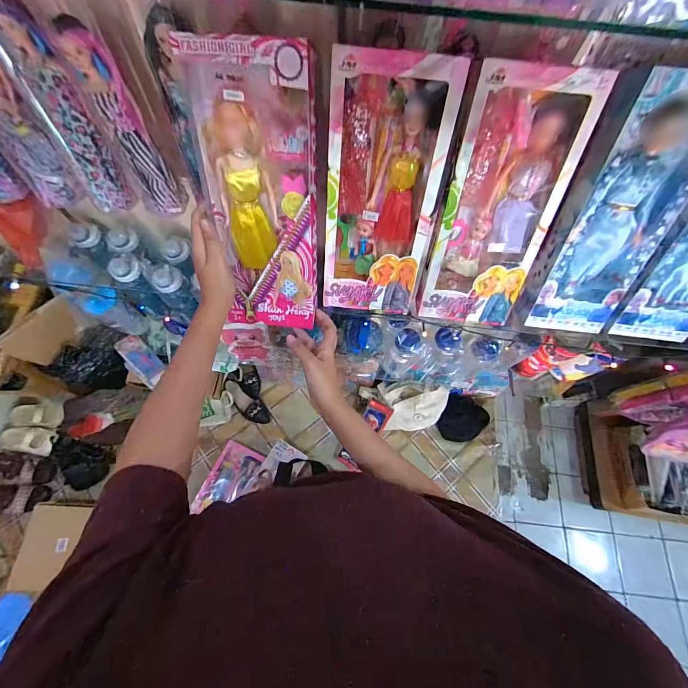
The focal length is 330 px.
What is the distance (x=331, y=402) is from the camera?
0.462 m

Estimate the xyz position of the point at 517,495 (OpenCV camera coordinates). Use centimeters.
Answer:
(69.5, 60.8, 132.6)

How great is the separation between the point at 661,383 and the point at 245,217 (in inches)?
39.05

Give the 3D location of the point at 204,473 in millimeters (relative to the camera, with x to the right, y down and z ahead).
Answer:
(-575, 533, 1360)

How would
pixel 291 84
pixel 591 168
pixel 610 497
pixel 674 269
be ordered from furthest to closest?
pixel 610 497, pixel 674 269, pixel 591 168, pixel 291 84

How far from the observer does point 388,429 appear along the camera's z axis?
1.402 m

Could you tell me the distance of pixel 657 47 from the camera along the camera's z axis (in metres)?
0.365

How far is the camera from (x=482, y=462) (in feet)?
4.518

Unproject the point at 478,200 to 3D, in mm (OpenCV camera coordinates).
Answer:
(186, -198, 455)

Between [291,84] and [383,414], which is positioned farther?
[383,414]

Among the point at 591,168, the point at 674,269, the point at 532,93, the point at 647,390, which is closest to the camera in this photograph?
the point at 532,93

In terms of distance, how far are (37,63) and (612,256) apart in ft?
2.740

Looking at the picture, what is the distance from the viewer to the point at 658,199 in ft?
1.388

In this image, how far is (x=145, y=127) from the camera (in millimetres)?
489

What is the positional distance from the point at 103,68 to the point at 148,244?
1.487ft

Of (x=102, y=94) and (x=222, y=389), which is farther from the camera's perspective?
(x=222, y=389)

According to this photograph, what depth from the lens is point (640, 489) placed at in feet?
3.688

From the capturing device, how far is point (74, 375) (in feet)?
3.449

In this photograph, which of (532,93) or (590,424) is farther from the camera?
(590,424)

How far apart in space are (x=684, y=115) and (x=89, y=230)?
1077mm

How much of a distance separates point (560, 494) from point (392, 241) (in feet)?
4.555

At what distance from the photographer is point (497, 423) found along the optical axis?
1.411m

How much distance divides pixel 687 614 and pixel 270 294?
1.852 meters
